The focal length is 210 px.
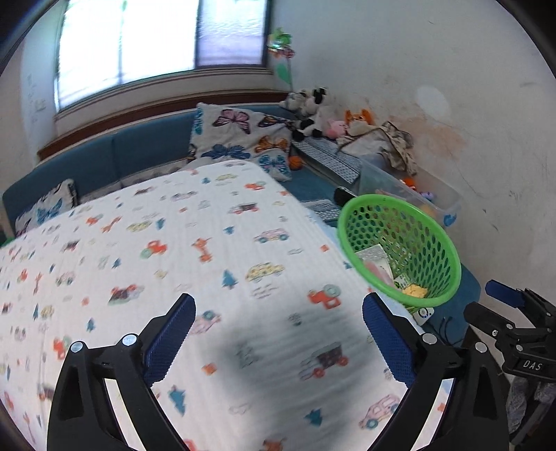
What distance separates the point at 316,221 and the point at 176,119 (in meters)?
1.054

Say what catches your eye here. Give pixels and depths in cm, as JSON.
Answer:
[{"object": "patterned tablecloth", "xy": [174, 250], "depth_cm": 29.5}]

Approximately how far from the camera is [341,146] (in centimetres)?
100.9

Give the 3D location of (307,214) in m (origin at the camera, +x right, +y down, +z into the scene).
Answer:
(0.054, -0.039, 0.379)

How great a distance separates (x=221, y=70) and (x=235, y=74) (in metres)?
0.138

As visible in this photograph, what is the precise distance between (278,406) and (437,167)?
1042mm

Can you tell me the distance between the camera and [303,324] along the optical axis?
0.736 ft

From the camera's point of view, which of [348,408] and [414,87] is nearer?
[348,408]

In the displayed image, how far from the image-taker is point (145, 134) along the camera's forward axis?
910 mm

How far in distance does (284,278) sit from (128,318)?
210mm

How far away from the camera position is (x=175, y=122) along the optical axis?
3.144 ft

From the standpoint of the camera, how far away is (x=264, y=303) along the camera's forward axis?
24.2 centimetres

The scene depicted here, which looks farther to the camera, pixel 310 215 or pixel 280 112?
pixel 280 112

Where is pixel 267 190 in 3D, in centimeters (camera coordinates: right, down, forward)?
(-2.1, -9.3, 43.2)

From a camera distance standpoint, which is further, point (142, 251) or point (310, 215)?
point (310, 215)

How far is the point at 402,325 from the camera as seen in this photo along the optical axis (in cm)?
7.5

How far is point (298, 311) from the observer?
0.237m

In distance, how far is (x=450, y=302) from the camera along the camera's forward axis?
0.561 meters
